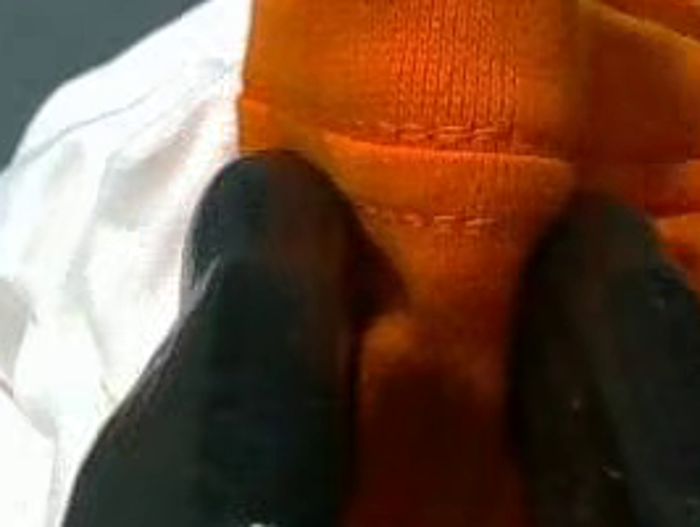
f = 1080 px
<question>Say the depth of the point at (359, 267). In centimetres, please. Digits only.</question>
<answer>8.4</answer>
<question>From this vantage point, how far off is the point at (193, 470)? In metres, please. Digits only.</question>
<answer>0.062</answer>
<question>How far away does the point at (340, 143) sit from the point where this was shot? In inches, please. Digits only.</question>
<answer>3.3</answer>
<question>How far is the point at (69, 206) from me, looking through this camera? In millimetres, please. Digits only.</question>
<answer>181</answer>
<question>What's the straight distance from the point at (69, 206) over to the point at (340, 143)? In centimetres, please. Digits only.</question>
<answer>10.7</answer>
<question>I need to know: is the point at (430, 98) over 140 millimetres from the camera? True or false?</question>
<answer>false</answer>
